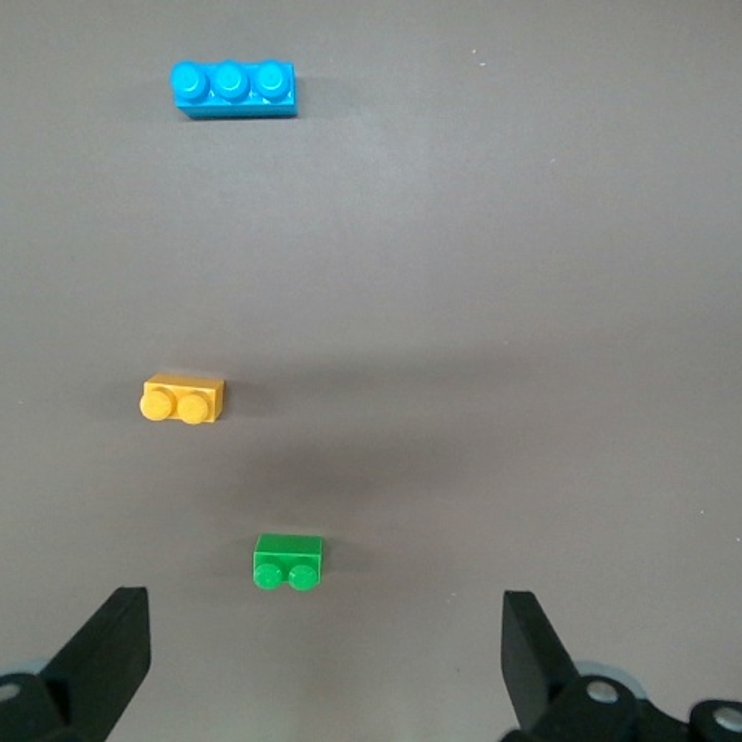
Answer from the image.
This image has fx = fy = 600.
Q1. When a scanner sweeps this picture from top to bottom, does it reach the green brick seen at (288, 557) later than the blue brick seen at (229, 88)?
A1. yes

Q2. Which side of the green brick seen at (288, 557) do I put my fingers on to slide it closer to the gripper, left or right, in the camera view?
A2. left

